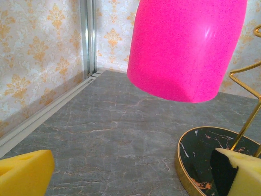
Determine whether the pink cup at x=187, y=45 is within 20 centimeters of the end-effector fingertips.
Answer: Yes
